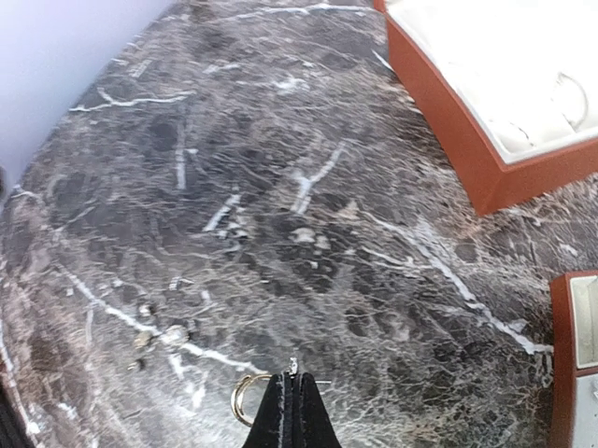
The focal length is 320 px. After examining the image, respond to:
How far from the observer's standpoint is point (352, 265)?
20.3 centimetres

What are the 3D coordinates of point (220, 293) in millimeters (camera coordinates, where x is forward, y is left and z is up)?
(220, 49, -49)

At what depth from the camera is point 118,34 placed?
0.487m

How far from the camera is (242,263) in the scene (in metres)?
0.226

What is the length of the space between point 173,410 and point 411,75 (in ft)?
1.022

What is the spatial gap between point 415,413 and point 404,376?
0.94 inches

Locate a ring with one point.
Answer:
(236, 399)

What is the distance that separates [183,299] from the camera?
22.6 centimetres

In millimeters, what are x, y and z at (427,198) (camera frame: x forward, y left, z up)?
(207, -95, 18)

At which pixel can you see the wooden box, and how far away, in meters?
[486,168], 0.159 meters

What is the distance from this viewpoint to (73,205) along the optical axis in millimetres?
316

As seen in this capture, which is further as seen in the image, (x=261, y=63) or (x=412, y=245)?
(x=261, y=63)

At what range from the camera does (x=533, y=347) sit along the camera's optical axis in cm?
14.7

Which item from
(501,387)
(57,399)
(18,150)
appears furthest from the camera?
(18,150)

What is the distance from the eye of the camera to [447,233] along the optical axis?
194 millimetres

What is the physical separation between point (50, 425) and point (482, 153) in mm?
419

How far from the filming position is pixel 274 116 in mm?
278

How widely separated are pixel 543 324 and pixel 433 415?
0.090 metres

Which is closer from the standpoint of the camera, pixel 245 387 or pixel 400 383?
pixel 400 383
